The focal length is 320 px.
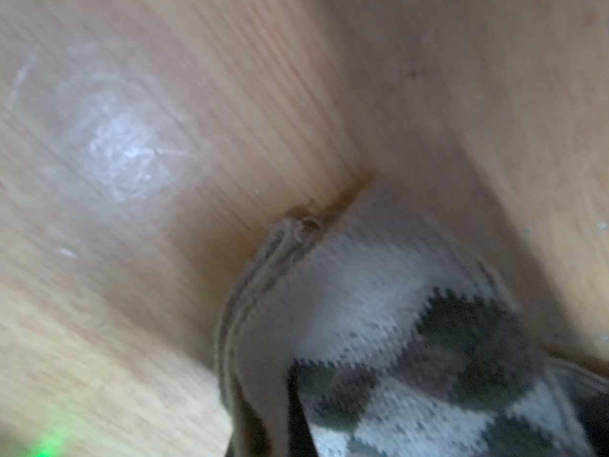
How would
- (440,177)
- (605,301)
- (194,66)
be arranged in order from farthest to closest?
(605,301), (440,177), (194,66)

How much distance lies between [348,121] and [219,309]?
0.054 m

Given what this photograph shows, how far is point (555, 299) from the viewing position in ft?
0.339

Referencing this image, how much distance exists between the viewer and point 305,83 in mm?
64

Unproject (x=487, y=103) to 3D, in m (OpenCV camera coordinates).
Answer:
(0.037, -0.025, 0.073)

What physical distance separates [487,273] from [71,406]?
0.125 m

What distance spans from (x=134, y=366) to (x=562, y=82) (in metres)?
0.122

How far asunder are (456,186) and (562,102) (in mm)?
25

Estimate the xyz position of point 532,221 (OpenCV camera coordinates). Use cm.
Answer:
(5.5, -0.2, 8.9)

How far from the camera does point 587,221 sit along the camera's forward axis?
0.092 m

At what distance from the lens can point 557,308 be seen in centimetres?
10.5

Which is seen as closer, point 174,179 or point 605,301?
point 174,179

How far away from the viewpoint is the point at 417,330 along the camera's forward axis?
0.097 metres

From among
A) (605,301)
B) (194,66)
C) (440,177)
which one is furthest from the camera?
(605,301)

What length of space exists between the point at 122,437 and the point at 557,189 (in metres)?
0.141

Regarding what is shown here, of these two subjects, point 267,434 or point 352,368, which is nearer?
point 267,434

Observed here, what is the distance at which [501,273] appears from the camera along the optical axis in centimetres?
9.5

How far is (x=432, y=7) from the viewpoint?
62 mm

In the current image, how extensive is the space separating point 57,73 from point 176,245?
40 millimetres

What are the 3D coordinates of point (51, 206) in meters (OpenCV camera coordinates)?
(-0.056, -0.005, 0.064)

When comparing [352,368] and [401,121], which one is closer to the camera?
[401,121]

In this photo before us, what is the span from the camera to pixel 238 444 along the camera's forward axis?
0.240 feet

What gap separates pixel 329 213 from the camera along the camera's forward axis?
0.077 metres
